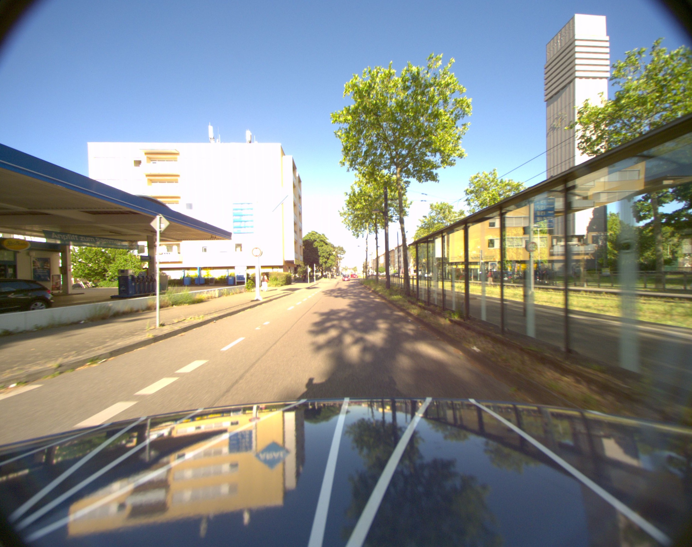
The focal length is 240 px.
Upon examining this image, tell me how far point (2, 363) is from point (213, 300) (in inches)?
422

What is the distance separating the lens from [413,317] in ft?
25.9

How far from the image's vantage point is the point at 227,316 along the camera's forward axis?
31.2ft

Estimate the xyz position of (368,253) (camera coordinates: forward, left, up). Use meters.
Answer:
(36.63, -3.17, 3.47)

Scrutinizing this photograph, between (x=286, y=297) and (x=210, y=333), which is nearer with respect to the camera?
(x=210, y=333)

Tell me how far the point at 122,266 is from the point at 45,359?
32.3 meters

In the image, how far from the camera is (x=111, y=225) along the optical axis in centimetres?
1431

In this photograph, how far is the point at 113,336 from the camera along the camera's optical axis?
656cm

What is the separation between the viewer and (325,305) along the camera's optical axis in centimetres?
1305

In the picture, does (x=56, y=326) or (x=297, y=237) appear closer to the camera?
(x=56, y=326)

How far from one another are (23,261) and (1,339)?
16939 mm

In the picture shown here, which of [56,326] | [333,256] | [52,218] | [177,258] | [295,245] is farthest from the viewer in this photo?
[333,256]

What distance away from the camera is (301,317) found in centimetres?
955

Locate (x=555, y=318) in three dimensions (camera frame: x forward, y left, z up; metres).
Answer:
(6.24, -5.35, -1.07)

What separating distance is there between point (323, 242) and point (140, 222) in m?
55.0

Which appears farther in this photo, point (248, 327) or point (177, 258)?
point (177, 258)

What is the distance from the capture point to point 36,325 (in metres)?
6.73

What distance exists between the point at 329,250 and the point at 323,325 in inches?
2467

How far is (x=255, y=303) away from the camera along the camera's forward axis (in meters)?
13.7

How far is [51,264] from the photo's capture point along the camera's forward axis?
17927 millimetres

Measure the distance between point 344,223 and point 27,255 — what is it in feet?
99.4

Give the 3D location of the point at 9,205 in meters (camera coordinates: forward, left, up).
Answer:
(10.19, 14.16, 2.96)

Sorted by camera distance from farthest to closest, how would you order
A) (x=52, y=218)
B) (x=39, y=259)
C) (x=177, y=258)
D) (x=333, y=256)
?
1. (x=333, y=256)
2. (x=177, y=258)
3. (x=39, y=259)
4. (x=52, y=218)
